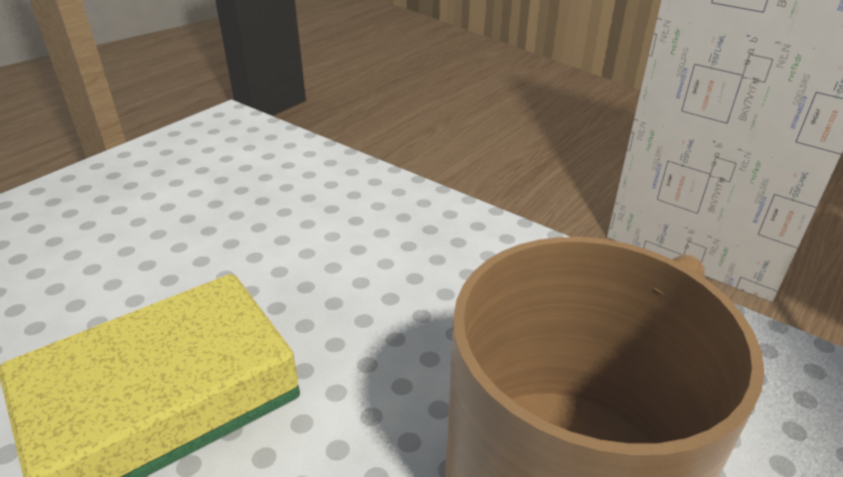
Operator: Distance between point (17,346) and point (490,277) please
In cm, please.
Robot: 22.0
Operator: What's the range from the camera to the sponge near (148,385)? In cm, please.
Robot: 22.7
Operator: Between the mug near (596,365) and point (352,307), how far is it? In cm, please.
Robot: 11.9
